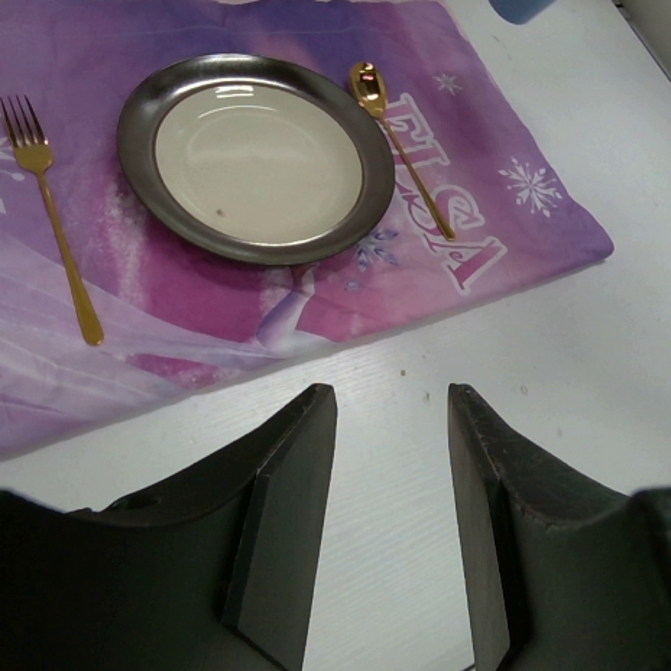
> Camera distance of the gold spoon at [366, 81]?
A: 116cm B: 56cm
B
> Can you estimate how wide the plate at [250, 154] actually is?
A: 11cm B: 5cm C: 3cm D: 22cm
D
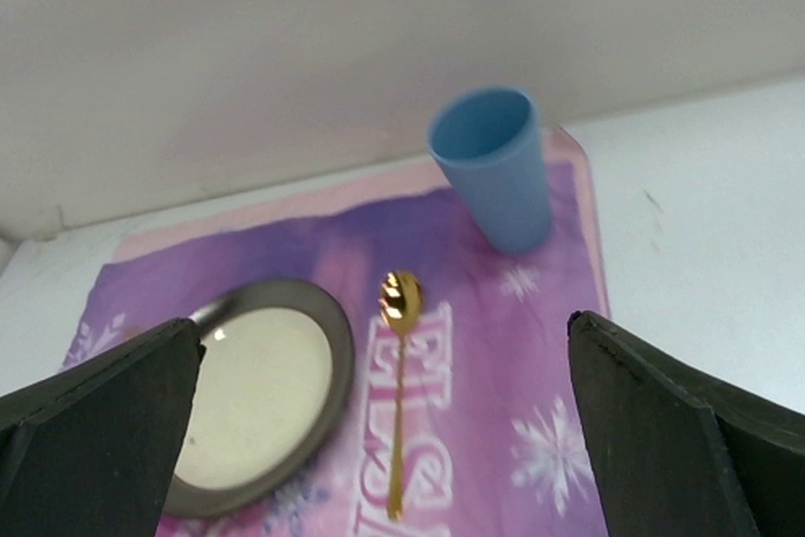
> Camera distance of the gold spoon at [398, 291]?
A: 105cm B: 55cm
B
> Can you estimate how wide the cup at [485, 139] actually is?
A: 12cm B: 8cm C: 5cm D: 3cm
B
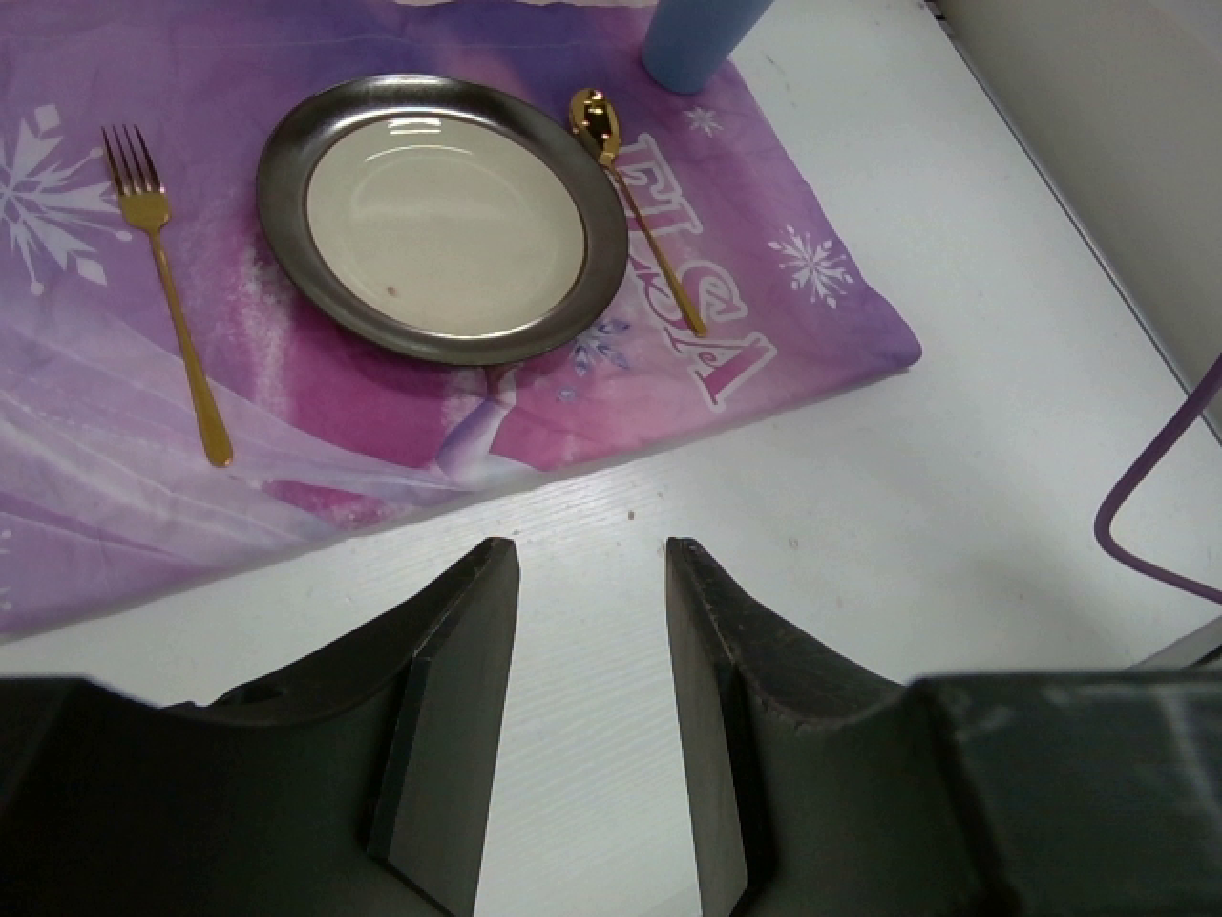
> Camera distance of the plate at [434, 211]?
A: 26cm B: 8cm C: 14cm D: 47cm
D
